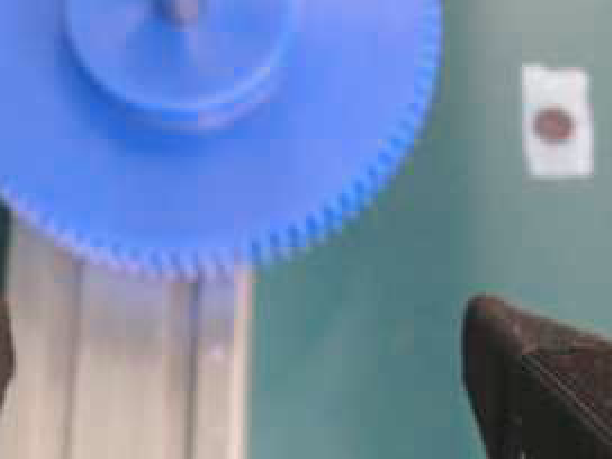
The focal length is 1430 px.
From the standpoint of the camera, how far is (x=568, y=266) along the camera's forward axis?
0.379m

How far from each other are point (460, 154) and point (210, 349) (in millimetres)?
89

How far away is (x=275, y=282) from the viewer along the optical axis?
379 mm

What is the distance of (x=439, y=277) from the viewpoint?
379 millimetres

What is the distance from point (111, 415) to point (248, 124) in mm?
80

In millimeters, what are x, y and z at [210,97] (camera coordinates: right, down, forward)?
(-22, -30, 329)

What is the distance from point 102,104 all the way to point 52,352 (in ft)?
0.215

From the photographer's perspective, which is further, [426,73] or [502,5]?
[502,5]

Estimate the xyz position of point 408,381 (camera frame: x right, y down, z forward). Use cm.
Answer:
(2.7, 3.9, 37.1)

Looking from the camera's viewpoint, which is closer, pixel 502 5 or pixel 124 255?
pixel 124 255

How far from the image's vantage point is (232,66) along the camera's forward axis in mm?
332

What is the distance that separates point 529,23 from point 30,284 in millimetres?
156

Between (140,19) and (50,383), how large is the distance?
94 millimetres

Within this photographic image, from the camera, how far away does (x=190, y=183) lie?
13.18 inches

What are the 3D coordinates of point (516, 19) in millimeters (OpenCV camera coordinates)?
(59, -59, 403)

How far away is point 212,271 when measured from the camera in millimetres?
362

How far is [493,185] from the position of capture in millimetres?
387

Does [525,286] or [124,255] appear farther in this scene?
[525,286]

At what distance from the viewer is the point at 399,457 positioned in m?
0.365

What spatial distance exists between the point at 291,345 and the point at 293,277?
18mm

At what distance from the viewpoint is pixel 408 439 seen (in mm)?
366
